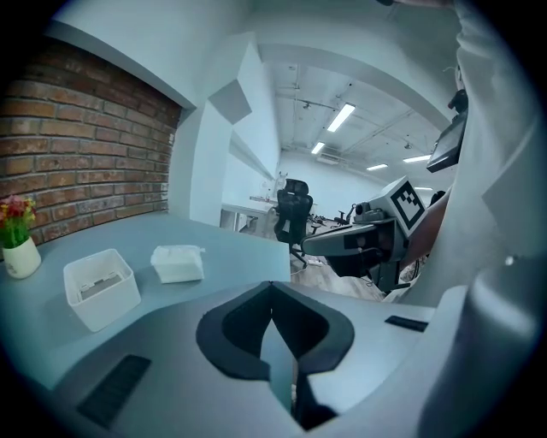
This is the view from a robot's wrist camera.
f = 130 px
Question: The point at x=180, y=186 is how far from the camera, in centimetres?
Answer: 67.8 cm or so.

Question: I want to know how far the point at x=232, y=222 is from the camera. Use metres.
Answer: 1.980 m, roughly.

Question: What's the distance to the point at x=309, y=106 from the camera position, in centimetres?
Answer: Estimated at 225.0 cm.

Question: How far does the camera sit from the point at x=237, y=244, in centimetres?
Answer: 49.9 cm, roughly.

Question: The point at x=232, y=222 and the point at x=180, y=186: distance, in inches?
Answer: ~52.2 in

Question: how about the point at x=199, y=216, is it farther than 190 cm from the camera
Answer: No

